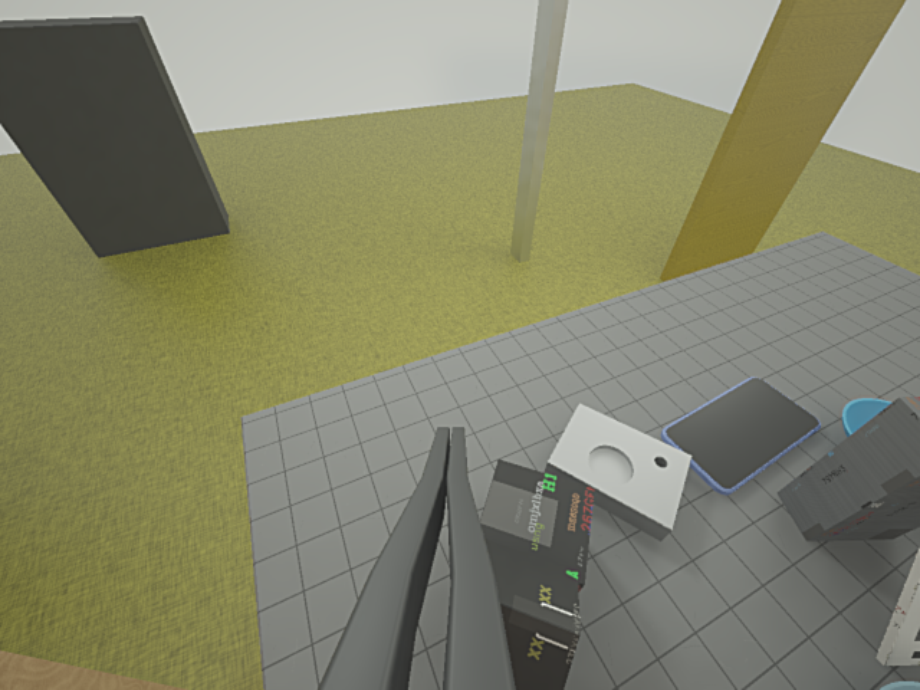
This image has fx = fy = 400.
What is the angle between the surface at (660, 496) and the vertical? 90°
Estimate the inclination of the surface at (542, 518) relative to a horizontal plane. 0°
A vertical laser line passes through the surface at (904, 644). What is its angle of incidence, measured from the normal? 62°
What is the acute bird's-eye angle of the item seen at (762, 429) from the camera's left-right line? 29°
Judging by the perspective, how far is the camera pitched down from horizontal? 45°
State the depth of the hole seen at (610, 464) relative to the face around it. 5 mm
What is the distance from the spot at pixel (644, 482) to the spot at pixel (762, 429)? 143 mm
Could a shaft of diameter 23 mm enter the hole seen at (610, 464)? Yes
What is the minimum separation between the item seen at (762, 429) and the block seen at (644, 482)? 7 mm
